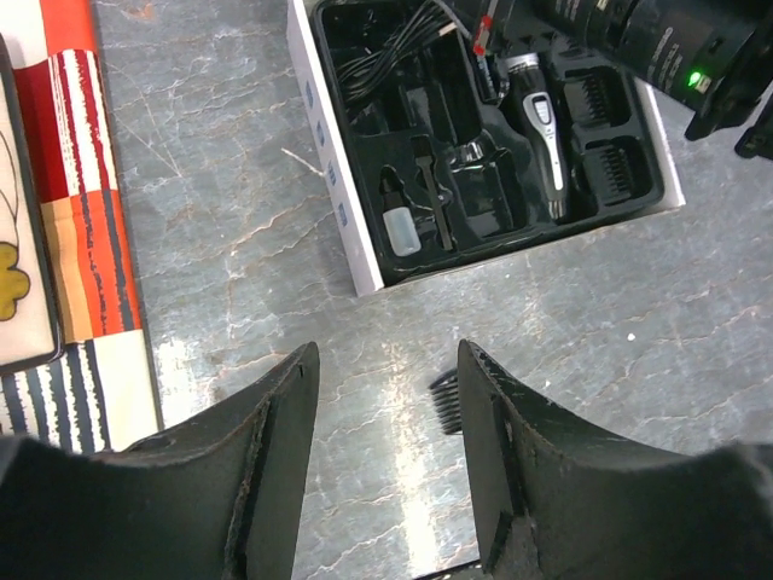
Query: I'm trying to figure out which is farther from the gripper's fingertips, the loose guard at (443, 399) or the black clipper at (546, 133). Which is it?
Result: the black clipper
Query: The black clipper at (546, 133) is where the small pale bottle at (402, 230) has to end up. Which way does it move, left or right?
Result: right
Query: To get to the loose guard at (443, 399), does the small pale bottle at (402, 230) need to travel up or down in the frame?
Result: down
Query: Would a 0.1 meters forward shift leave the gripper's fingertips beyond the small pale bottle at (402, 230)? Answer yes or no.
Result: no
